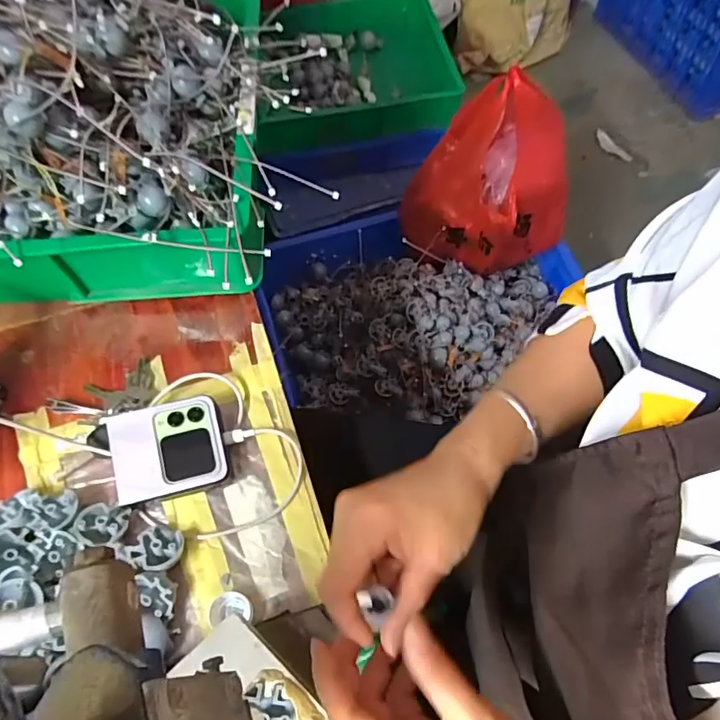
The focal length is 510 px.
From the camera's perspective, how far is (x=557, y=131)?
0.872 m

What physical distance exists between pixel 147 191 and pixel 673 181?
1.881 metres

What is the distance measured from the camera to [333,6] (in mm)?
1398

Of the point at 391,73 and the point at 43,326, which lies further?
the point at 391,73

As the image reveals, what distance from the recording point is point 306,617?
1.082ft

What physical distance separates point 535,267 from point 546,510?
0.904 metres

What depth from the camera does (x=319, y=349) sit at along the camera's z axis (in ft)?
3.330

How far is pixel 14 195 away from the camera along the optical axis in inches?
19.77

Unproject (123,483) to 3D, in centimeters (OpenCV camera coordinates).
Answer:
(-18.7, 10.0, 40.2)

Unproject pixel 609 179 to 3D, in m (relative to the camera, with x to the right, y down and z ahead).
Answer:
(0.831, -0.578, 1.792)

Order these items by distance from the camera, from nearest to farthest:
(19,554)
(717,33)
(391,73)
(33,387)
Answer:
(19,554) < (33,387) < (391,73) < (717,33)

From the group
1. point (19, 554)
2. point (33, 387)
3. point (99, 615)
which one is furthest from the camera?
point (33, 387)

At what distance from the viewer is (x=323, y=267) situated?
43.56 inches

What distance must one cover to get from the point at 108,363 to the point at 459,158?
660mm

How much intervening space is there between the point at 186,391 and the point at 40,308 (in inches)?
7.70

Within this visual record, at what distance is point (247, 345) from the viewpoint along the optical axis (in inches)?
19.49

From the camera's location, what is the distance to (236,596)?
14.36 inches

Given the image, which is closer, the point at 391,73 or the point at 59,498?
the point at 59,498

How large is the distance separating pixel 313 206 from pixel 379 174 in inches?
7.10

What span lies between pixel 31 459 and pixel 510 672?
1.445ft

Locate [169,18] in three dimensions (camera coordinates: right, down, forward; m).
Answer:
(-0.173, -0.305, 0.540)

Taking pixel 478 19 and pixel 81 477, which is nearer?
pixel 81 477

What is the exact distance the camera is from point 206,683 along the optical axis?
18.1cm
